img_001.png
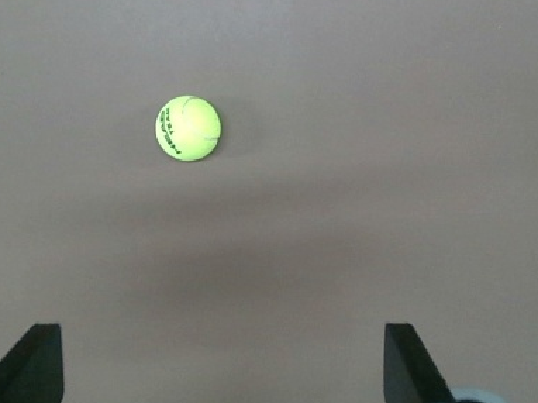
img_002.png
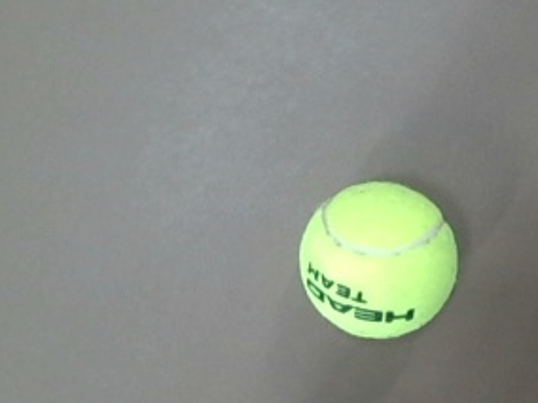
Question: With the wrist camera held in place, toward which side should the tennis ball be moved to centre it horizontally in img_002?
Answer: left

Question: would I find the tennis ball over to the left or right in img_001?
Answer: left

